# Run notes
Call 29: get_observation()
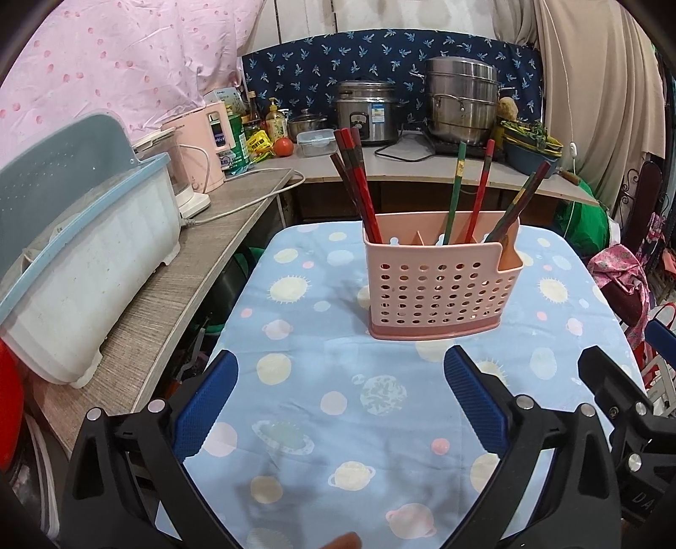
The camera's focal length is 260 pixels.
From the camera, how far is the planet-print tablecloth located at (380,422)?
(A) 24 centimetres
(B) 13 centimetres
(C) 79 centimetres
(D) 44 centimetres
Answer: A
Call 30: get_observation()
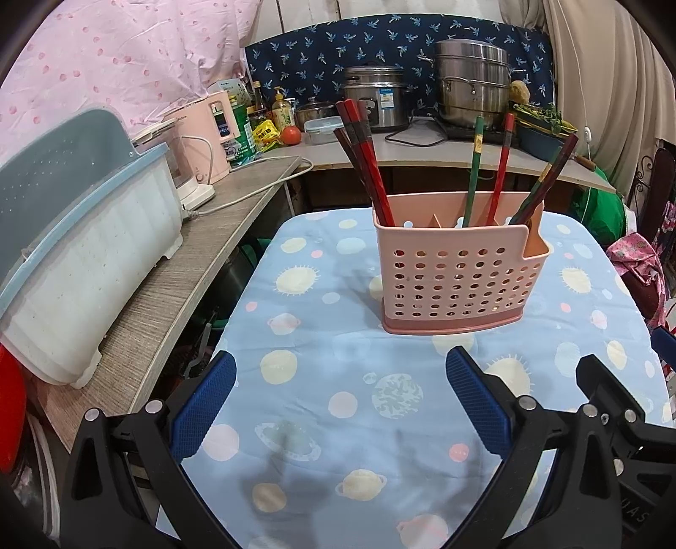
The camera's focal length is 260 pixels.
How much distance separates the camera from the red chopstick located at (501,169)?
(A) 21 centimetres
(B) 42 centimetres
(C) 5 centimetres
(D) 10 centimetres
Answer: A
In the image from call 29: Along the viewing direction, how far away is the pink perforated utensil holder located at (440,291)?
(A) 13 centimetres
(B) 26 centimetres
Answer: B
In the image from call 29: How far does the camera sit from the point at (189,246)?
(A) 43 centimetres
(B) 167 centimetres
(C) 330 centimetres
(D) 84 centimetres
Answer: A
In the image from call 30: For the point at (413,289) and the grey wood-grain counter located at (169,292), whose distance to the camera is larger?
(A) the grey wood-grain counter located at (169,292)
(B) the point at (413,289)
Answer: A
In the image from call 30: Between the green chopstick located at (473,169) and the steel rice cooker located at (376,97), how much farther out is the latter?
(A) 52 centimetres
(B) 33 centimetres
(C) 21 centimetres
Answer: A
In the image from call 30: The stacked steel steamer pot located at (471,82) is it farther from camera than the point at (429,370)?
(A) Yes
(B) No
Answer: A
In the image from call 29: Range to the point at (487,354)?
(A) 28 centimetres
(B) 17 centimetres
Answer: A
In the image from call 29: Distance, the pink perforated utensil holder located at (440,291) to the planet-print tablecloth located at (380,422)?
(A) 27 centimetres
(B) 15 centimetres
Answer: B
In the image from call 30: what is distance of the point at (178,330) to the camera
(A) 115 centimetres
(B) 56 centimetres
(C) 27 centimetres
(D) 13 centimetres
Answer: C
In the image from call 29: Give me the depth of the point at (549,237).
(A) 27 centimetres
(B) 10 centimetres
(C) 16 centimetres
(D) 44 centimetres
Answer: D
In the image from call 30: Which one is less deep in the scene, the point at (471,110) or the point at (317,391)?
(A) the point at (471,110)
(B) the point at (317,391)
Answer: B
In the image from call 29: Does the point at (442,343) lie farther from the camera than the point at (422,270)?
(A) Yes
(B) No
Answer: A
